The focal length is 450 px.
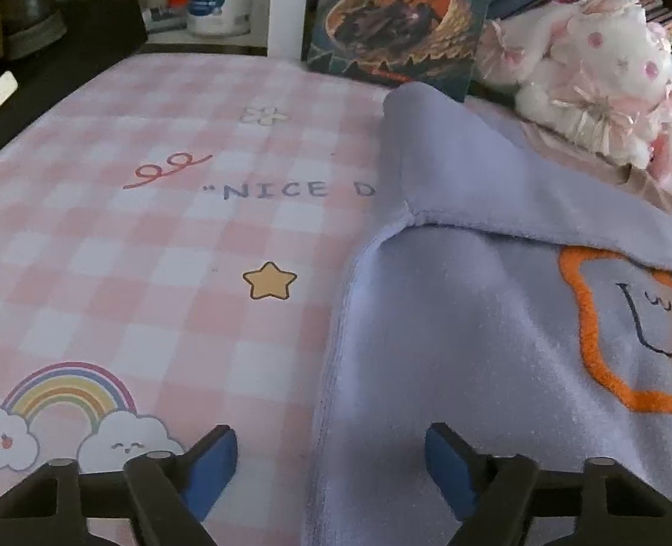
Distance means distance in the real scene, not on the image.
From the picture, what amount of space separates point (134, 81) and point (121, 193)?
8.38 inches

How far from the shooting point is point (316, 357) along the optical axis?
0.192 metres

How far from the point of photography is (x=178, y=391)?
171mm

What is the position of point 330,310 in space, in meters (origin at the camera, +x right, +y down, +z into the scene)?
(-0.003, 0.018, 0.212)

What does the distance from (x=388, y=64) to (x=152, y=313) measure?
34.3 cm

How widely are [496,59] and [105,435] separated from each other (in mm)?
469

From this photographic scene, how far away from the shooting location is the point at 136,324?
0.192 metres

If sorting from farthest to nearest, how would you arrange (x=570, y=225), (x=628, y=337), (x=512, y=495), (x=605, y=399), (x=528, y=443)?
1. (x=570, y=225)
2. (x=628, y=337)
3. (x=605, y=399)
4. (x=528, y=443)
5. (x=512, y=495)

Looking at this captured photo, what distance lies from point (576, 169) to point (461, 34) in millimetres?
165

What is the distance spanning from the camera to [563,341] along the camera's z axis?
0.204m

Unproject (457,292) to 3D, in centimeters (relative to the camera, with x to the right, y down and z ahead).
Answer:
(6.0, 0.9, 21.8)

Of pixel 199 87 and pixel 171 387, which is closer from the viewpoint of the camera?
pixel 171 387

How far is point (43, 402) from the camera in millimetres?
157

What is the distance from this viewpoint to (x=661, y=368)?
0.201 meters

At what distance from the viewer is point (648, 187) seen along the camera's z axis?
0.358m

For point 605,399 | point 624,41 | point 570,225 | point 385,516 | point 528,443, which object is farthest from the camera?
point 624,41

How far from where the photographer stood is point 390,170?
0.287 meters

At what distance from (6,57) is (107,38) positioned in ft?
0.402

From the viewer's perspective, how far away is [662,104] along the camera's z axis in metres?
0.344

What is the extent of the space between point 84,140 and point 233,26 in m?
0.293

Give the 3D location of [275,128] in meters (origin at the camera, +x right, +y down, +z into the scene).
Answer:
(-0.047, -0.113, 0.337)

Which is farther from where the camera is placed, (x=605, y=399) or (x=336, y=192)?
(x=336, y=192)

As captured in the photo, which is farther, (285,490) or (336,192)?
(336,192)
